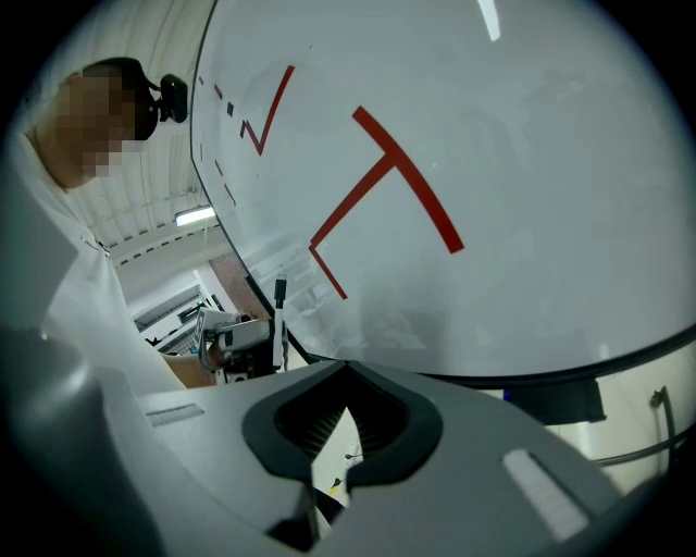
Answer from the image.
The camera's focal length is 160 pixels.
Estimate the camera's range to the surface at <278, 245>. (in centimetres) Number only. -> 25.1
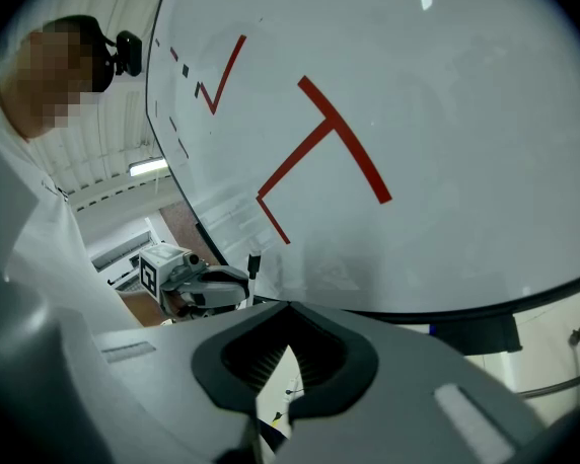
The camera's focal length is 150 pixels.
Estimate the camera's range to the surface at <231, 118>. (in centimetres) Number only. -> 15.9
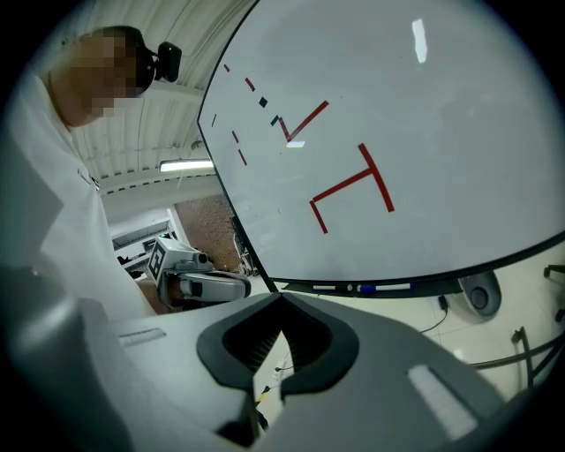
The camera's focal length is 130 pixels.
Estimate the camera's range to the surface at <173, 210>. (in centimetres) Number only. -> 466.5
